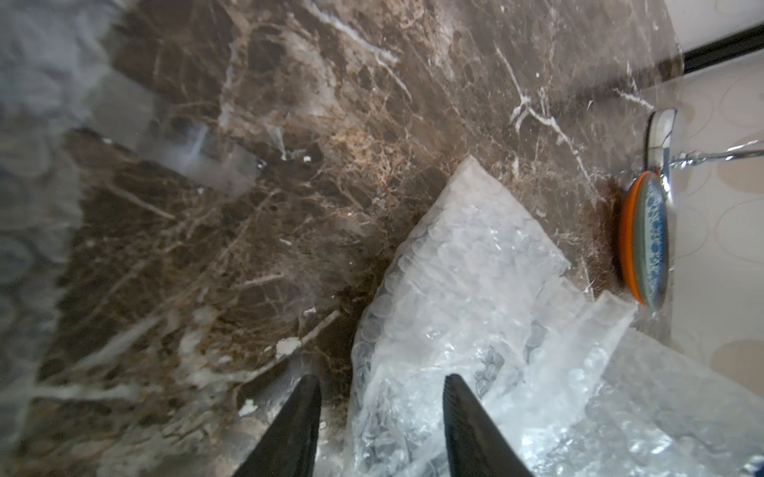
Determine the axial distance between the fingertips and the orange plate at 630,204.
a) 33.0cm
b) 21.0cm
b) 21.0cm
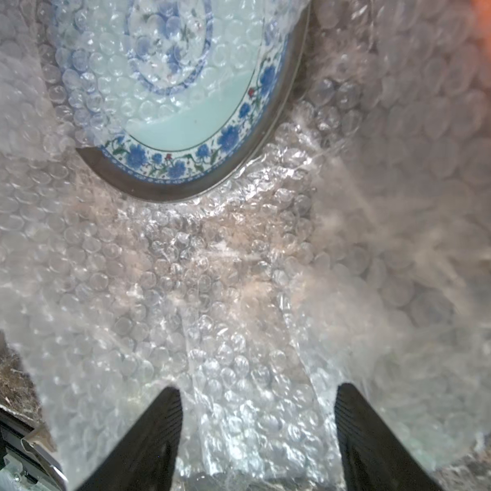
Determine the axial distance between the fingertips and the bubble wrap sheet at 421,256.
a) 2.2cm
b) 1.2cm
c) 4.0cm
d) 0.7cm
c) 4.0cm
